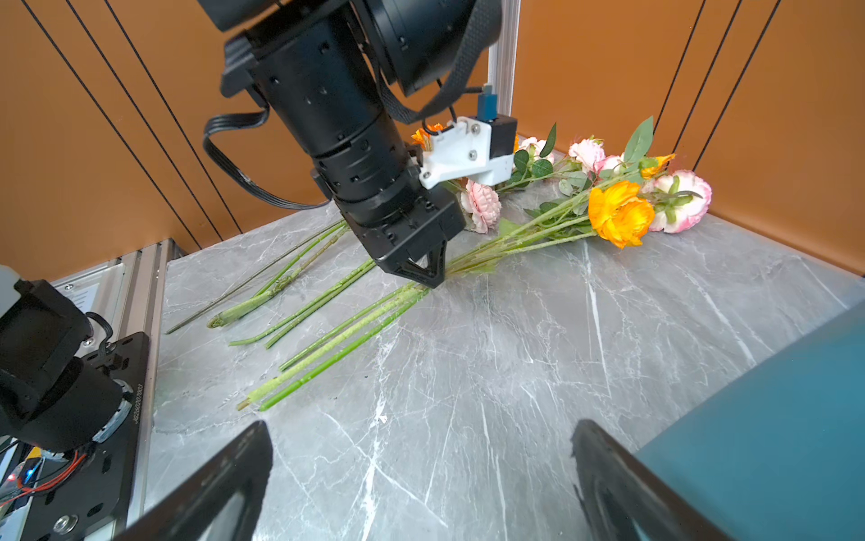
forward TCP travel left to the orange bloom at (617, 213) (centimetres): 27.0
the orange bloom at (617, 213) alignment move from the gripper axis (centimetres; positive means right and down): (22.9, 2.4)
